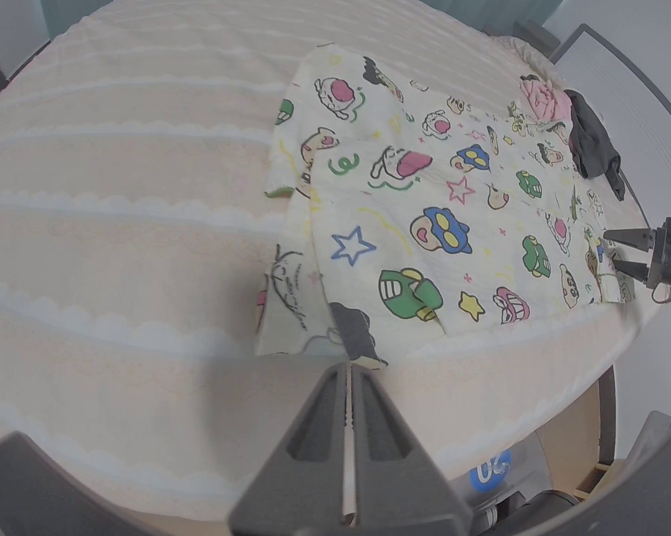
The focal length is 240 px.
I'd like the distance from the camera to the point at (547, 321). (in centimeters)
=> About 17.7 centimeters.
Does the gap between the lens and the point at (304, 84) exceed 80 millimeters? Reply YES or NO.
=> YES
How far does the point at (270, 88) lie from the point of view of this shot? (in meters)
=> It's 0.194 meters away.
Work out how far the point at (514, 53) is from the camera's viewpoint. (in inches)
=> Close to 28.4 inches.
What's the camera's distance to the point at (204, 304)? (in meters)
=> Close to 0.122 meters.
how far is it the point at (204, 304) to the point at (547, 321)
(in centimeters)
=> 27.7 centimeters or so.
